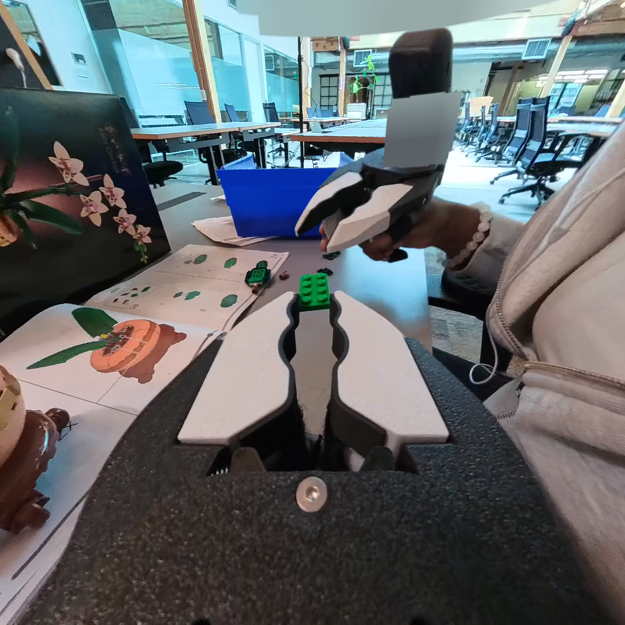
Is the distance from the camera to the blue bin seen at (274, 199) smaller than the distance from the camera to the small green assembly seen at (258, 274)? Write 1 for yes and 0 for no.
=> 0
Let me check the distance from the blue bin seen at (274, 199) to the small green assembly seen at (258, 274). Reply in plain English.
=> It comes to 14.2cm.
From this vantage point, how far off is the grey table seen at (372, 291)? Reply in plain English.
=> Approximately 31.7cm.
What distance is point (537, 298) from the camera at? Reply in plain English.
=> Estimated at 20.3cm.
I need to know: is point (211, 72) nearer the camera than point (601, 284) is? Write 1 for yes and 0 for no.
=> 0
